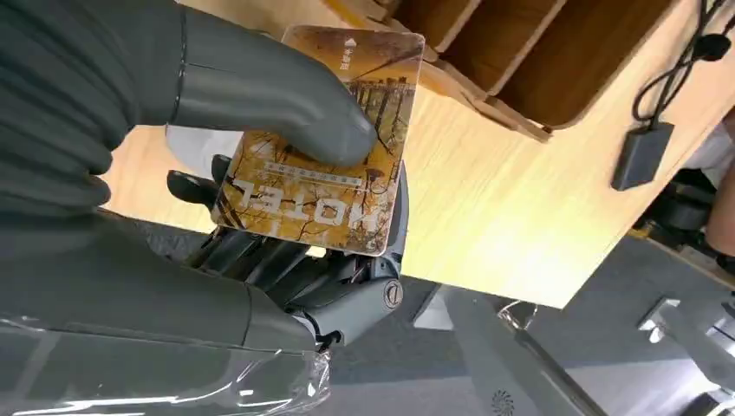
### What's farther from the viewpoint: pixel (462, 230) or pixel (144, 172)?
pixel (462, 230)

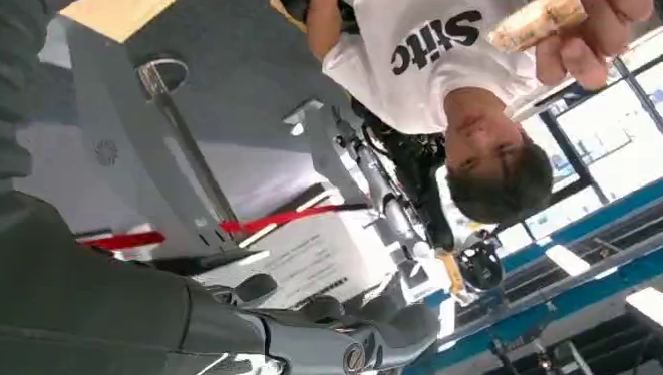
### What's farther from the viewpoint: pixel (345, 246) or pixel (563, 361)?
pixel (345, 246)

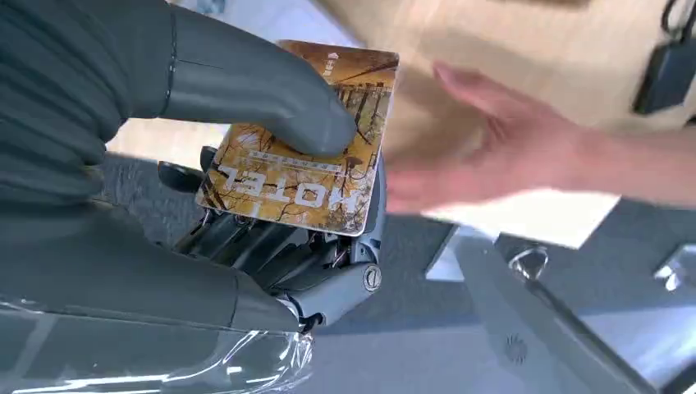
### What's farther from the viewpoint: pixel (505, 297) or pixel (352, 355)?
pixel (352, 355)

